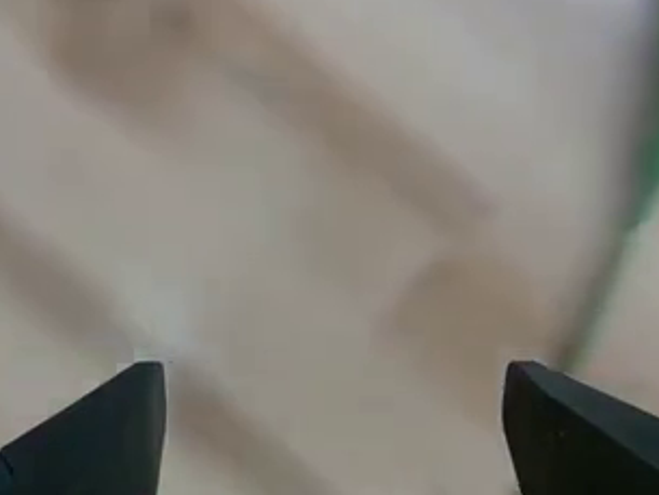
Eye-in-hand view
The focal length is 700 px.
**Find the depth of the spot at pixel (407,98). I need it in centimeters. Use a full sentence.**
The estimated depth of the spot at pixel (407,98) from the camera is 22.9 centimeters.

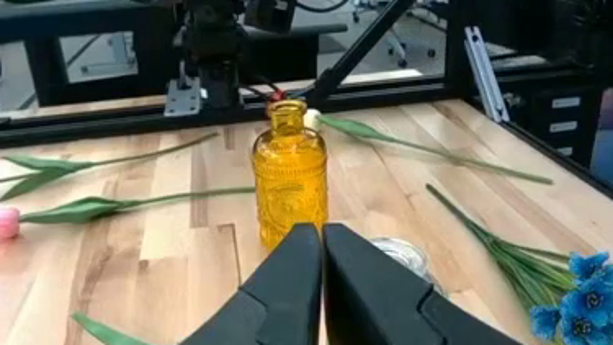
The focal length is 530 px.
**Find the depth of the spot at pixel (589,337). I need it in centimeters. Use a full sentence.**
The estimated depth of the spot at pixel (589,337) from the camera is 32.7 centimeters.

